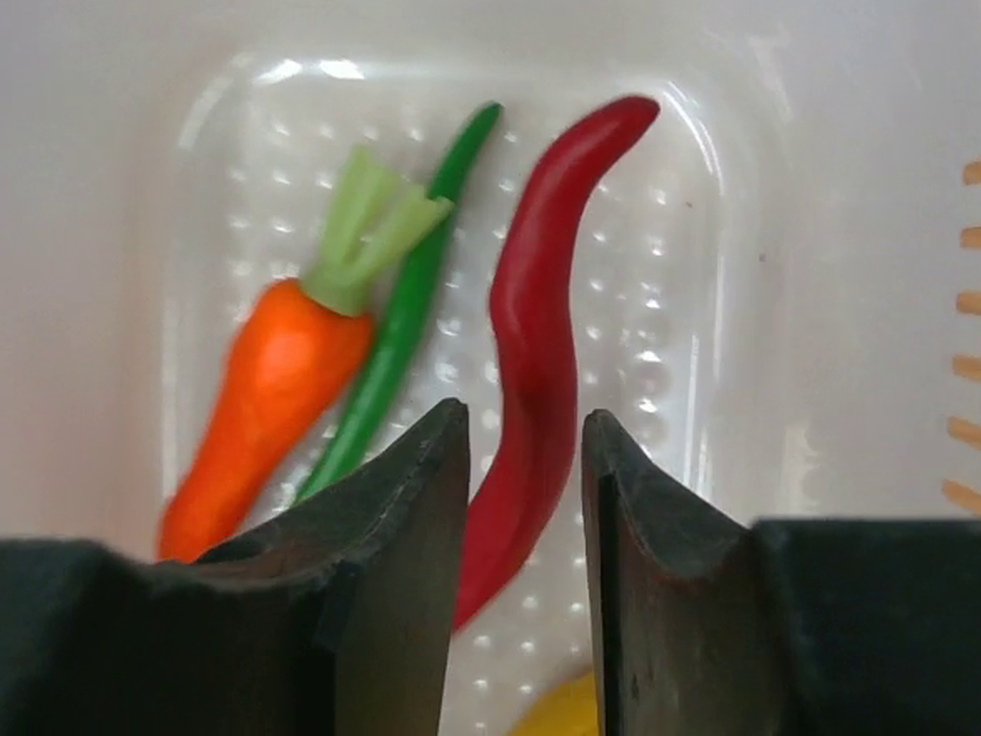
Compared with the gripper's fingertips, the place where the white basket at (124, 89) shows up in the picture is higher.
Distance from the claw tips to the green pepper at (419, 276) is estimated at 0.12 m.
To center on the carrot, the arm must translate left.
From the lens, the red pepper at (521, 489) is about 0.17 m away.
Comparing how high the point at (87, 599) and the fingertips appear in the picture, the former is lower.
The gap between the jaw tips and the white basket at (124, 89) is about 0.19 m.
